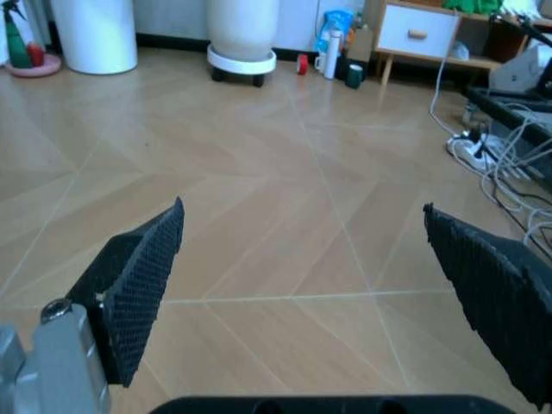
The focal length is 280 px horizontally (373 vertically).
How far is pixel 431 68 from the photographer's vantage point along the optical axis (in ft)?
7.063

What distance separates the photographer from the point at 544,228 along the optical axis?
0.954 meters

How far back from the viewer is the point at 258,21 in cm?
138.8

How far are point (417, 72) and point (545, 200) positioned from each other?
131.9cm

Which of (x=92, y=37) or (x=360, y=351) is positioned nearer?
(x=360, y=351)

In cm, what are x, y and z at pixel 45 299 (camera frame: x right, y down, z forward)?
(-47.9, 14.2, 56.9)

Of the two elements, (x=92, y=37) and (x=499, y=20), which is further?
(x=499, y=20)

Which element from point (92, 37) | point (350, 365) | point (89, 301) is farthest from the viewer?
point (92, 37)

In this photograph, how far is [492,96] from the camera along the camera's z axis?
57.70 inches

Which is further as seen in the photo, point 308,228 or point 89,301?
point 308,228

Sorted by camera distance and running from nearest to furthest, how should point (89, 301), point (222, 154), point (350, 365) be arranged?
point (89, 301)
point (350, 365)
point (222, 154)

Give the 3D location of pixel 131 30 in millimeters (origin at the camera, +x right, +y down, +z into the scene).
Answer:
(-767, -718, 1467)

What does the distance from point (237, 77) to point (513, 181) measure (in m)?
1.410

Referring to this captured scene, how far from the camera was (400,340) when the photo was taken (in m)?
0.624

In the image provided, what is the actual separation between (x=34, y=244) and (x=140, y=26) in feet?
4.963

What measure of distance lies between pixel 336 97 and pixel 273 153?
71.6 centimetres

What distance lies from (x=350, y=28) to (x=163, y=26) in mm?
1251

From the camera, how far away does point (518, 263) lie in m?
0.082

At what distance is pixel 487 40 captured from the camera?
2064 mm

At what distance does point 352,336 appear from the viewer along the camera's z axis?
0.613 meters

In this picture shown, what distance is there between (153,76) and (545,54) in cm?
221.2

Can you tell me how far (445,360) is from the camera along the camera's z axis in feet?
1.987

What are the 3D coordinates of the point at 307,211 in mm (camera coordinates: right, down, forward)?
(105, 6, 880)
